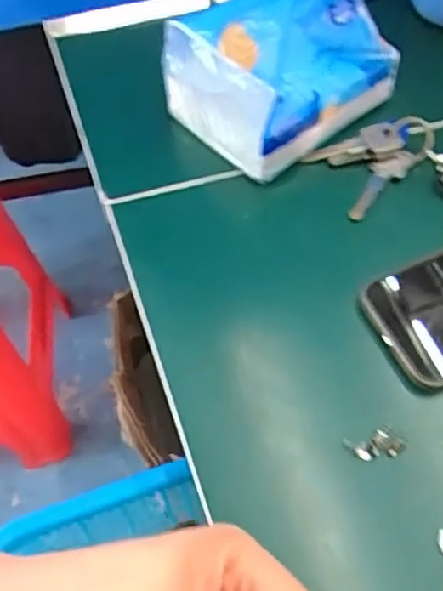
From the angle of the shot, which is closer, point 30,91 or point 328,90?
point 328,90

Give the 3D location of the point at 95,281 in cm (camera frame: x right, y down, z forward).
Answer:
(-25.6, -2.6, 132.4)

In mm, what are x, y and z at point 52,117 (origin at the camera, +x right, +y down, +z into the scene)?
(-215, -226, 847)

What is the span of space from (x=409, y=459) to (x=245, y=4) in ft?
0.947

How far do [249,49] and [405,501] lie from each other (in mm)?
274

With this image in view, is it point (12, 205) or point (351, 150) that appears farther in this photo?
point (12, 205)

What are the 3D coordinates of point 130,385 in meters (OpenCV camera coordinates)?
(-0.130, 0.130, 0.911)

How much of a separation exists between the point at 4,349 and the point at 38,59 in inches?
15.42

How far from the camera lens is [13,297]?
1.227m

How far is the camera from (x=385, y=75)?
1.489ft

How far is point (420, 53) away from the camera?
0.573 meters

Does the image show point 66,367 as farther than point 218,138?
Yes

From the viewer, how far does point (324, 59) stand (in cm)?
43.4

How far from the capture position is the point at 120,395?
2.499ft

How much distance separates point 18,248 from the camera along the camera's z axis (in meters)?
1.108

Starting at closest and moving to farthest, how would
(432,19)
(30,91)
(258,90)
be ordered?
1. (258,90)
2. (432,19)
3. (30,91)

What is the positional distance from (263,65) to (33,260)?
2.675 ft

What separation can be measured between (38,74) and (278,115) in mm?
497

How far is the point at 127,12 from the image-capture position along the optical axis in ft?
1.809

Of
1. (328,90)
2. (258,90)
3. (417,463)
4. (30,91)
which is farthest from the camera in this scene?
(30,91)

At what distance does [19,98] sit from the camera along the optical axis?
839 mm

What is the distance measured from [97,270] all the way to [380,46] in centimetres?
95.4

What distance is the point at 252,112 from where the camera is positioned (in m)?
0.394
